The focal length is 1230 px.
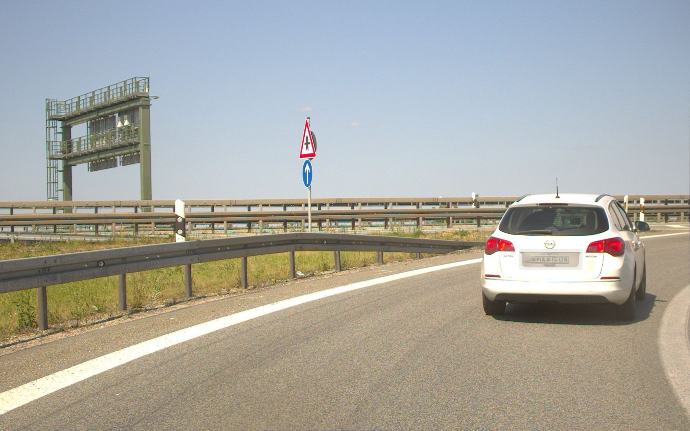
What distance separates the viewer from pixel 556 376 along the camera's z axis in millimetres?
10125

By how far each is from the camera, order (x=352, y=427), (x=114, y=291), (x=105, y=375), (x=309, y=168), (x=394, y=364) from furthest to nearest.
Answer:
(x=309, y=168) > (x=114, y=291) > (x=394, y=364) > (x=105, y=375) > (x=352, y=427)

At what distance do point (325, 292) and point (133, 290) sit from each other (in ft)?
9.16

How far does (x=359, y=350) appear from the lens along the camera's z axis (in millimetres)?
11328

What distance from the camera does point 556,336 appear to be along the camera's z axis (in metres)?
12.8

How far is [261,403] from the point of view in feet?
28.1

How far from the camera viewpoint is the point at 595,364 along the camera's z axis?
10.8 metres

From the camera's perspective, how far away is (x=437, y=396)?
8929mm

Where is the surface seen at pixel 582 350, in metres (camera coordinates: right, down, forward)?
(2.54, 1.46, 13.03)

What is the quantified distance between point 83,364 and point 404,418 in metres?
3.02

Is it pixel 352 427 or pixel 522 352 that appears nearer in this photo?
pixel 352 427

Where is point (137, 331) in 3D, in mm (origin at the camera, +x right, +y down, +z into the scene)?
(-2024, 1184, 12172)

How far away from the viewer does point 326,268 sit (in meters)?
21.8

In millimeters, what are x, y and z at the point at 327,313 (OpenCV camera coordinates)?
(-174, 1166, 14123)

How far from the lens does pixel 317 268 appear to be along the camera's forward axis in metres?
21.5

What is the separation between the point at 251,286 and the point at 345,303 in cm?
271

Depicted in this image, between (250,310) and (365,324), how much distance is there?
1.51 meters

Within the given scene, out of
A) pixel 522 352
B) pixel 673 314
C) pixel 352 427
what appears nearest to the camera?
pixel 352 427

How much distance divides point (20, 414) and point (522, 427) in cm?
320

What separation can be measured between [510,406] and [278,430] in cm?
190

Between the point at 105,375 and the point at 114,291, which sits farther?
the point at 114,291

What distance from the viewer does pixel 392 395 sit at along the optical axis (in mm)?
8900

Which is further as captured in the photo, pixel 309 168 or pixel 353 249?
pixel 309 168
